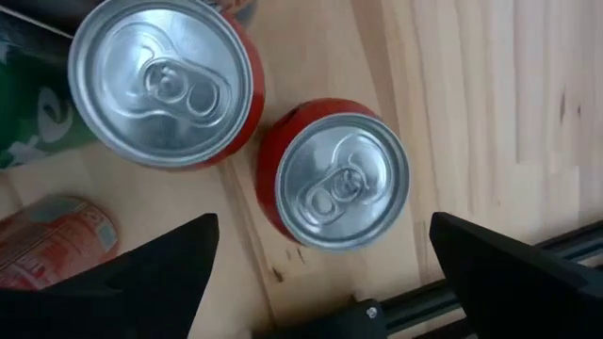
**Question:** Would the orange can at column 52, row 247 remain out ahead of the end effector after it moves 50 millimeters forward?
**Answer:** no

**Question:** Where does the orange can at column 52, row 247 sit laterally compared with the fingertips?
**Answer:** left 135 millimeters

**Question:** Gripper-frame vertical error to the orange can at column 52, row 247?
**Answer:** down 33 millimeters

